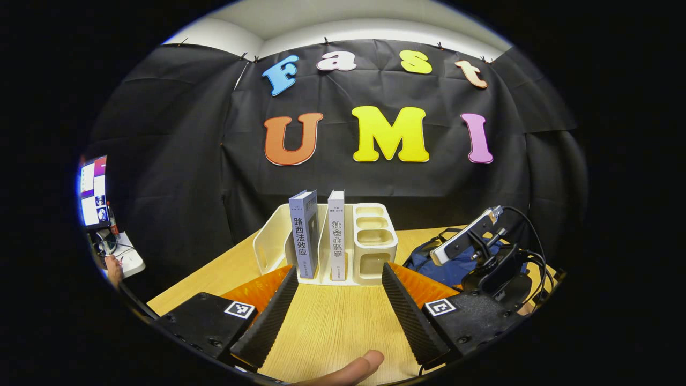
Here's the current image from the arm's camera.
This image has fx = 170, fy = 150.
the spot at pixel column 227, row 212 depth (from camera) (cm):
79.9
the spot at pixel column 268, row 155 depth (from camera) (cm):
74.7
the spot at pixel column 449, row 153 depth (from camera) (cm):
63.9
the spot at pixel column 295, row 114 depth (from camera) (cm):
72.7
